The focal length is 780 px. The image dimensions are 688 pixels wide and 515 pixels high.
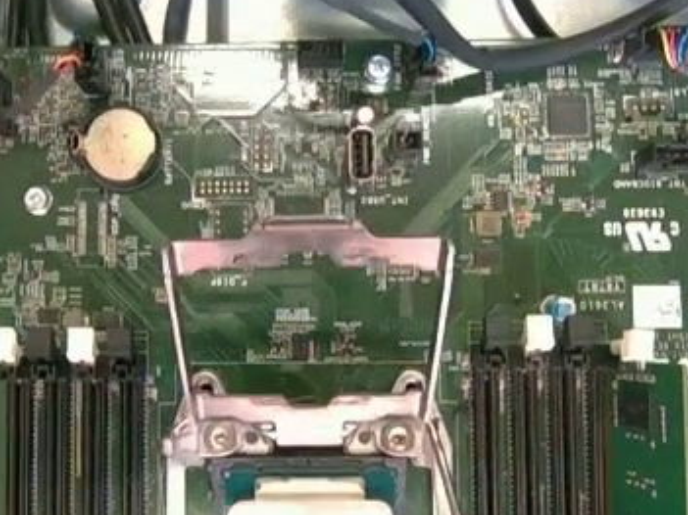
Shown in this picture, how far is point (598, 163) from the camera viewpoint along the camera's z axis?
0.220 m

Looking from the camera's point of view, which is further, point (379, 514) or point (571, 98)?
point (571, 98)

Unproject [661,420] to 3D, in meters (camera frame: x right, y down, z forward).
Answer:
(0.073, 0.038, 0.185)

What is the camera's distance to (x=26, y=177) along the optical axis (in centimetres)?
21.0

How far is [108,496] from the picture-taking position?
20.1 cm

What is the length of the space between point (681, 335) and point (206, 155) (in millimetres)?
137

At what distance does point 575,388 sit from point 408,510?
5.4 centimetres

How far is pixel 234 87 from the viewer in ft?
0.708

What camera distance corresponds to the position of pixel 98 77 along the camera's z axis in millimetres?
209

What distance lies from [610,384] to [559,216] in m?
0.047

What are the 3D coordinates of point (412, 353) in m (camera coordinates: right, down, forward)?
(0.018, 0.026, 0.211)

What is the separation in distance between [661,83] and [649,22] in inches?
0.69

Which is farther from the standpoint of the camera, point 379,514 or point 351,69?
point 351,69

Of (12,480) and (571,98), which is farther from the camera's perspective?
(571,98)

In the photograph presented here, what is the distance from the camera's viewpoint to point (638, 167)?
0.218 m

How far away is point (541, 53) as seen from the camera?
0.698 ft

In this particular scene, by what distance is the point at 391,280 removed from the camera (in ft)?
0.696

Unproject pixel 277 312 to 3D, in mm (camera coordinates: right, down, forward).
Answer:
(-18, 15, 210)

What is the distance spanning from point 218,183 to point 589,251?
102mm

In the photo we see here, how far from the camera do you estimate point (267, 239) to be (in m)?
0.207
